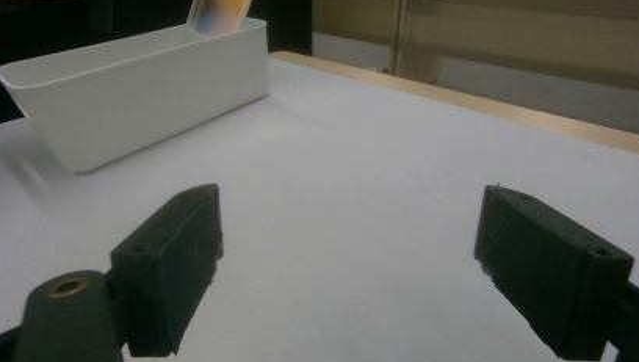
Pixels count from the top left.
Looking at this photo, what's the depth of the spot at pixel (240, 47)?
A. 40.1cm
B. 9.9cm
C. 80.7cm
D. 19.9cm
A. 40.1cm
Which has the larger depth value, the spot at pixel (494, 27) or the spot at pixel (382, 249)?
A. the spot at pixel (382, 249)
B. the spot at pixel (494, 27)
B. the spot at pixel (494, 27)
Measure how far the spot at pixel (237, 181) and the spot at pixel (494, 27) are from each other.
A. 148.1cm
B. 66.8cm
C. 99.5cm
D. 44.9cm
A. 148.1cm
